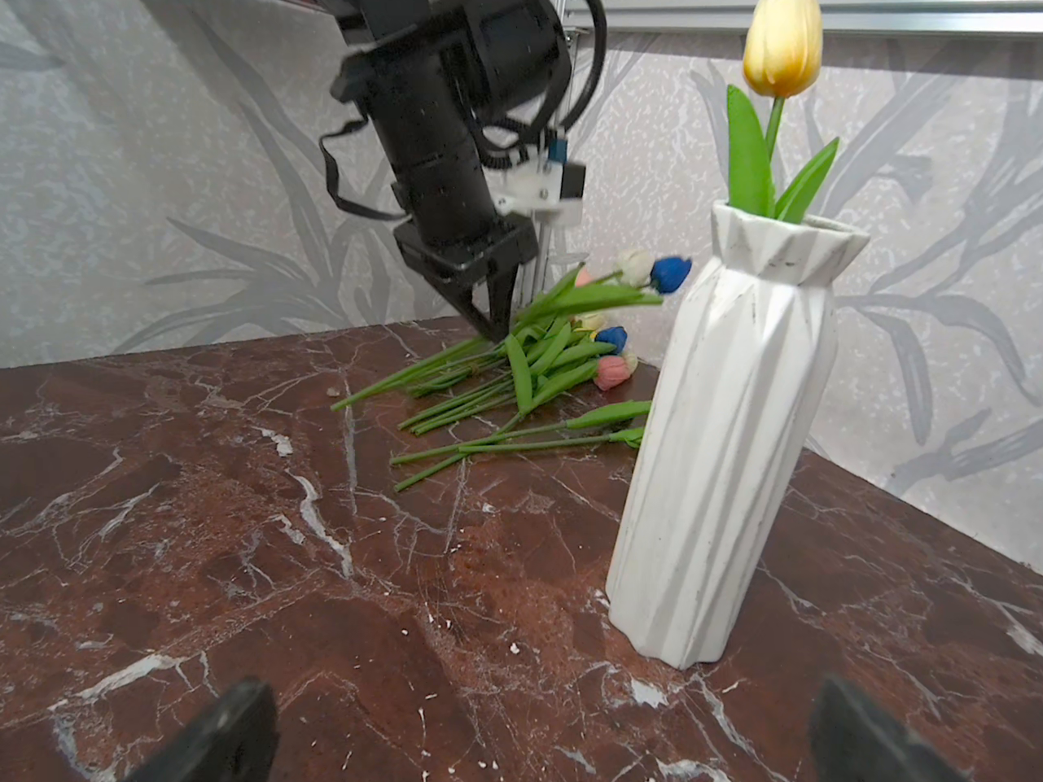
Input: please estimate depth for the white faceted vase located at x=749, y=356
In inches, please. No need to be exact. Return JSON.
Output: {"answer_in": 10}
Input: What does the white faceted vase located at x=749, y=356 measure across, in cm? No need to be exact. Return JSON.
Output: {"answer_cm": 8}
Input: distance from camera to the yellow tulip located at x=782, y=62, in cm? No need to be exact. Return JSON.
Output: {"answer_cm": 25}
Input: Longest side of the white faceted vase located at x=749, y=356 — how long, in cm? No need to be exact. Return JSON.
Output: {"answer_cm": 24}
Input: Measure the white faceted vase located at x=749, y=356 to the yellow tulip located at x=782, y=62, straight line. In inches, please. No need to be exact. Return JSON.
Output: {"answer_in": 5}
